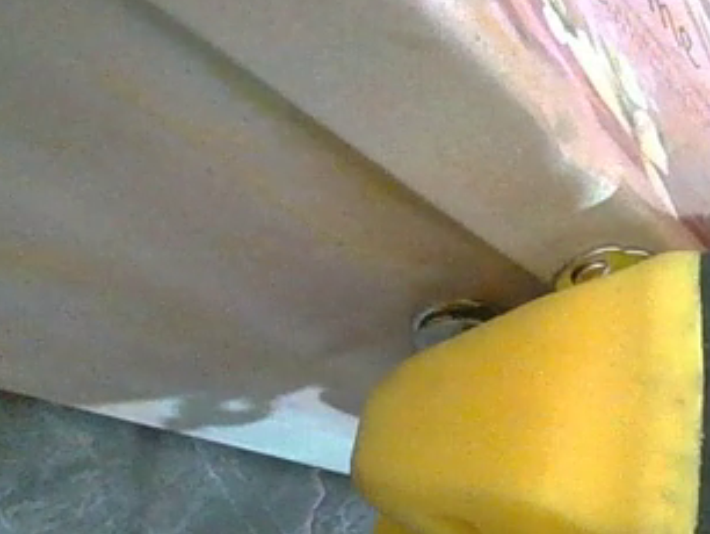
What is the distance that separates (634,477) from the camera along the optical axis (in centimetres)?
7.7

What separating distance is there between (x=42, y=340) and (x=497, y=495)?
0.211ft

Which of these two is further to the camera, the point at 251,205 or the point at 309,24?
the point at 251,205

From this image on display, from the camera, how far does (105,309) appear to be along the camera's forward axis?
4.49 inches

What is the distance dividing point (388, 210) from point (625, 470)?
0.126 ft

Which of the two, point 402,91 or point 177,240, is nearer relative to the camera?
point 402,91

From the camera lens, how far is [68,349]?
0.123 metres

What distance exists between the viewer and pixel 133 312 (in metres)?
0.115

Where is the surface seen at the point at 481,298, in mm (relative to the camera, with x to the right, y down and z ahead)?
(16, 4, 117)

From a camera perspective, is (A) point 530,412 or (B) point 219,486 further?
(B) point 219,486

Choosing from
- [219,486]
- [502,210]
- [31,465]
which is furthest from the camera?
[219,486]

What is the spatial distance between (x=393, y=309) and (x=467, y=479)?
0.118ft

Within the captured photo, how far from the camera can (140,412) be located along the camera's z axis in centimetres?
14.3

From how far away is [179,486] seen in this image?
0.495ft

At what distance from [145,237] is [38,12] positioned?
3.1cm

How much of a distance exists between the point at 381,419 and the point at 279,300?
0.84 inches

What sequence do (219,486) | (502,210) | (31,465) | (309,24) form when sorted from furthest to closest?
(219,486)
(31,465)
(502,210)
(309,24)

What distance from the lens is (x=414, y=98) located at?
0.082 metres

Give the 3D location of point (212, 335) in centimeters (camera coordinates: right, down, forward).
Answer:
(-1.8, 0.9, 12.2)

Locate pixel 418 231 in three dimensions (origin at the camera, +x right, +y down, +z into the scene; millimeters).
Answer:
(7, -4, 103)

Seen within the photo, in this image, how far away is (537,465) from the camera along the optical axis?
3.25 inches

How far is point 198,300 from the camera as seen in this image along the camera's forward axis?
0.114 m

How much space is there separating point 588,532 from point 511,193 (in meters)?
0.036
